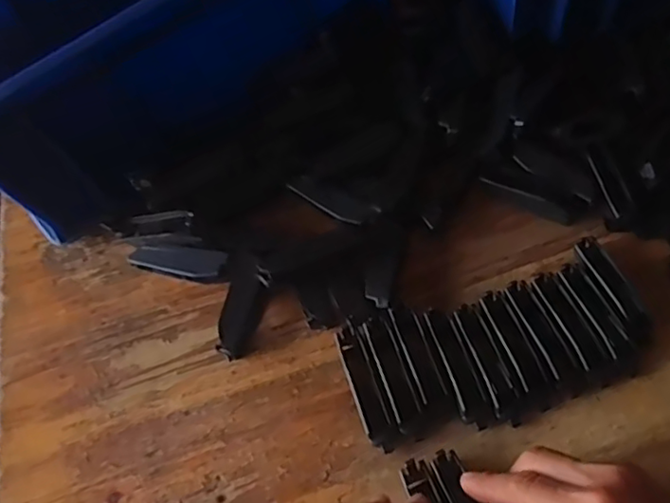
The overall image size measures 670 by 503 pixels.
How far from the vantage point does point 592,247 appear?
0.358 m

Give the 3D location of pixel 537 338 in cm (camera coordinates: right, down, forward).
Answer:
(12.2, 5.2, 33.8)

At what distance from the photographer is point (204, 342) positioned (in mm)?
396

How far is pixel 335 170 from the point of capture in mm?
413

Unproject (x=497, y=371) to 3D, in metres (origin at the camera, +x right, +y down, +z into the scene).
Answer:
(0.096, 0.070, 0.333)

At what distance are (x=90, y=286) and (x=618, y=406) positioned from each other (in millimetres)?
351

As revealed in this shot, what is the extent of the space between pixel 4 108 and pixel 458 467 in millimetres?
319

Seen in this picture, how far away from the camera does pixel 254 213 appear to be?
414 millimetres

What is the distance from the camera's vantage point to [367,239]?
0.392 metres

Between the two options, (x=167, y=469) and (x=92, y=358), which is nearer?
(x=167, y=469)

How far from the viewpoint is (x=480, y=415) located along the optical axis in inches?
13.00

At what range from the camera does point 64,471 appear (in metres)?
0.371

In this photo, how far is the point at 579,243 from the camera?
0.364m

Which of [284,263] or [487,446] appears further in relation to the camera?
[284,263]

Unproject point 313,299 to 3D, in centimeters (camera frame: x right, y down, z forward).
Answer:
(-1.2, 3.0, 37.9)

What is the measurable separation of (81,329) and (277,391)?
14.0 centimetres

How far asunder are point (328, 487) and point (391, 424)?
0.163 ft

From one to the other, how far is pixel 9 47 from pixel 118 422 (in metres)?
0.369

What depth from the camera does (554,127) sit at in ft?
1.307

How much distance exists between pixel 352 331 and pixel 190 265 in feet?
0.389
